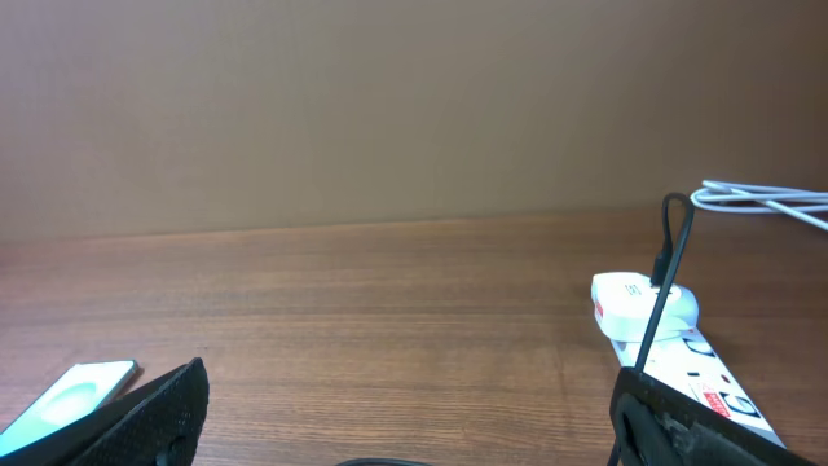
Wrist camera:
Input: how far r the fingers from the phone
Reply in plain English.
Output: Around 40.9 centimeters to the phone.
